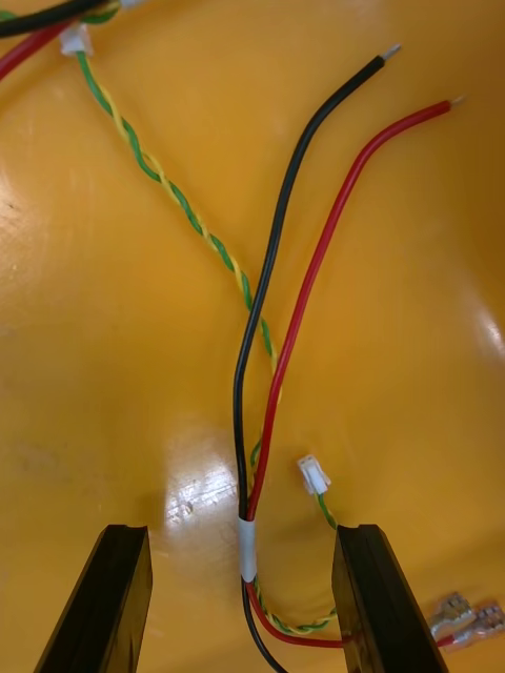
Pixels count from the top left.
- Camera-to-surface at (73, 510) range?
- Approximately 10.5 cm.
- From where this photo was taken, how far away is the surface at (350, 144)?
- Approximately 7.4 cm.
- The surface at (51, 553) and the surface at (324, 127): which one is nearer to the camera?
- The surface at (324, 127).
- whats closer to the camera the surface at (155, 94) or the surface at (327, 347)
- The surface at (155, 94).
